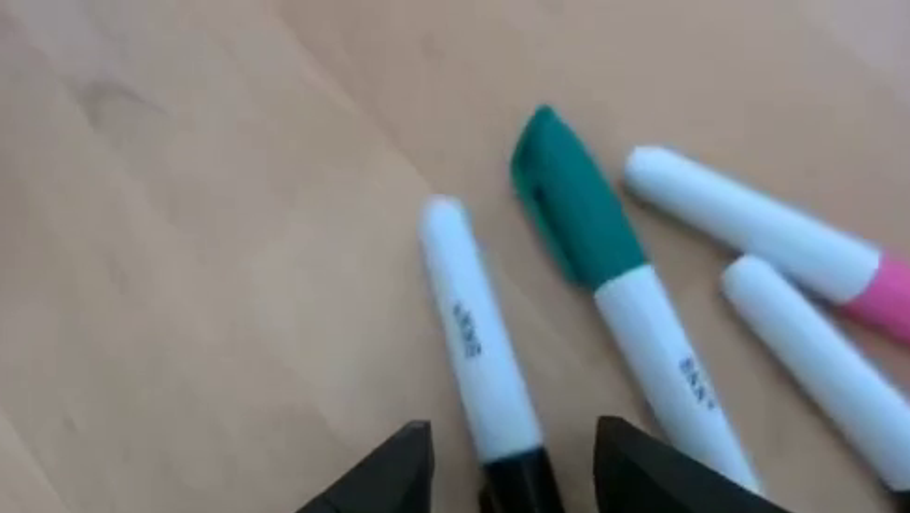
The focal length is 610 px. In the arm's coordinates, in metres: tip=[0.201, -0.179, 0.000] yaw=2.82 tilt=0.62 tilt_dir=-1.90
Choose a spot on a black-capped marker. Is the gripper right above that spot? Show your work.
Black-capped marker: at (491, 420)
Going straight down, the gripper lands at: (506, 440)
Gap right in the picture ~ -0.003 m
Gap up in the picture ~ 0.004 m
Picture right, in the arm's axes = (cos(yaw), sin(yaw)) = (cos(2.82), sin(2.82)) = (-0.949, 0.316)
Picture up, in the arm's axes = (-sin(yaw), cos(yaw)) = (-0.316, -0.949)
Move = gap right * picture right + gap up * picture up = -0.003 * (-0.949, 0.316) + 0.004 * (-0.316, -0.949) = (0.002, -0.005) m
Target = tip + move = (0.201, -0.179) + (0.002, -0.005) = (0.203, -0.184) m
Length of the move = sqrt(0.002**2 + (-0.005)**2) = 0.005 m
Lined up (within 0.02 m)? 0.005 < 0.02, so yes
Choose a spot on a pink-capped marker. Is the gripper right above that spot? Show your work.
Pink-capped marker: at (819, 262)
Going straight down, the gripper lands at: (506, 440)
Gap right in the picture ~ 0.063 m
Gap up in the picture ~ 0.036 m
Picture right, in the arm's axes = (cos(yaw), sin(yaw)) = (cos(2.82), sin(2.82)) = (-0.949, 0.316)
Picture up, in the arm's axes = (-sin(yaw), cos(yaw)) = (-0.316, -0.949)
Move = gap right * picture right + gap up * picture up = 0.063 * (-0.949, 0.316) + 0.036 * (-0.316, -0.949) = (-0.071, -0.014) m
Target = tip + move = (0.201, -0.179) + (-0.071, -0.014) = (0.130, -0.193) m
Length of the move = sqrt((-0.071)**2 + (-0.014)**2) = 0.072 m
Lined up (within 0.02 m)? 0.072 >= 0.02, so no
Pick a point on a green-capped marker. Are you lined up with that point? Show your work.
Green-capped marker: at (623, 280)
Going straight down, the gripper lands at: (506, 440)
Gap right in the picture ~ 0.022 m
Gap up in the picture ~ 0.031 m
Picture right, in the arm's axes = (cos(yaw), sin(yaw)) = (cos(2.82), sin(2.82)) = (-0.949, 0.316)
Picture up, in the arm's axes = (-sin(yaw), cos(yaw)) = (-0.316, -0.949)
Move = gap right * picture right + gap up * picture up = 0.022 * (-0.949, 0.316) + 0.031 * (-0.316, -0.949) = (-0.031, -0.022) m
Target = tip + move = (0.201, -0.179) + (-0.031, -0.022) = (0.170, -0.201) m
Length of the move = sqrt((-0.031)**2 + (-0.022)**2) = 0.038 m
Lined up (within 0.02 m)? 0.038 >= 0.02, so no
